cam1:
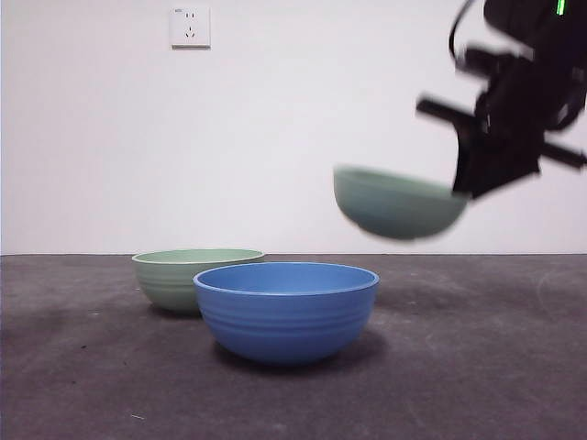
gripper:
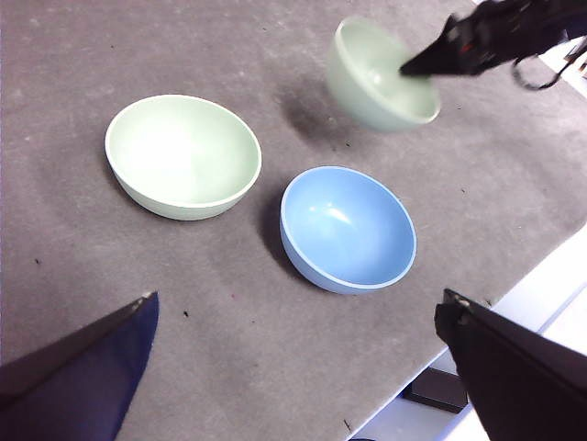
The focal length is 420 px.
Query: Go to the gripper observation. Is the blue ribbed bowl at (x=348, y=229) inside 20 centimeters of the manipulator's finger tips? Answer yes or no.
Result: No.
